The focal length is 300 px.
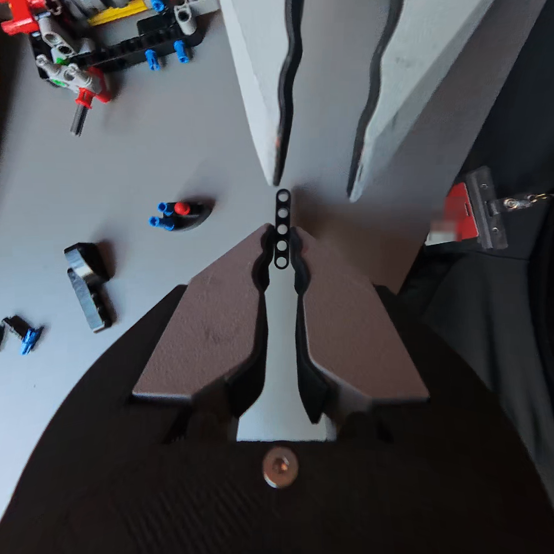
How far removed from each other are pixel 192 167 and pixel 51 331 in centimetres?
12.5

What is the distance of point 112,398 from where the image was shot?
6.7 centimetres

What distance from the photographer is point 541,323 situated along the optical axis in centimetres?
23.2

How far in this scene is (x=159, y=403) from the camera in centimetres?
6.6

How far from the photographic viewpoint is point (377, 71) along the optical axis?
0.08m

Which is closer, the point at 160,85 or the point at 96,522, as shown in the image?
the point at 96,522

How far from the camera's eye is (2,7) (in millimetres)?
157

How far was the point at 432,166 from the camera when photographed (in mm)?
148

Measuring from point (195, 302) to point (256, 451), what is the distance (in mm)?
47

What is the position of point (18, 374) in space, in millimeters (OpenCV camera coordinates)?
(-150, 55, 183)

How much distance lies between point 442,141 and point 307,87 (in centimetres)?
7.5

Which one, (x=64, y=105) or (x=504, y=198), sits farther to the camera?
(x=504, y=198)

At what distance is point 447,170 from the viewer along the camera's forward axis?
0.15 metres

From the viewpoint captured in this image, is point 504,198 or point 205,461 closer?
point 205,461

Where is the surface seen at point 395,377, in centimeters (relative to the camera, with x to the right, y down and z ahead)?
(2.7, 2.2, 6.9)

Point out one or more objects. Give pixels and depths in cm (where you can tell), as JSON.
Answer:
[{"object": "thin black beam", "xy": [282, 228]}, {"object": "half-built model", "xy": [99, 11], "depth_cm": 14.1}, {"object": "grey table", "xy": [142, 170], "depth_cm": 16.5}]

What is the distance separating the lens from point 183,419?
0.06 meters

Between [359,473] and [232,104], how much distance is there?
16.8 centimetres
